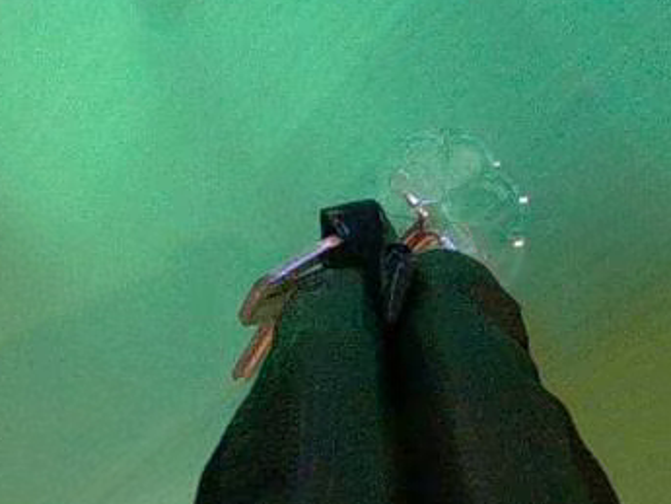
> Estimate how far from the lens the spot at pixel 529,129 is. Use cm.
9.8 centimetres.
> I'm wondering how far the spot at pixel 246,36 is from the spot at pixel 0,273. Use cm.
9.5 centimetres.
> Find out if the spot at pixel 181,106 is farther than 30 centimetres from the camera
Nope.
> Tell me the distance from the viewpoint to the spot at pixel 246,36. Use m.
0.127 metres.
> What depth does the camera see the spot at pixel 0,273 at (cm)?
18.4 centimetres.
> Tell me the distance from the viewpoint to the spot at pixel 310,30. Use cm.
11.9 centimetres.
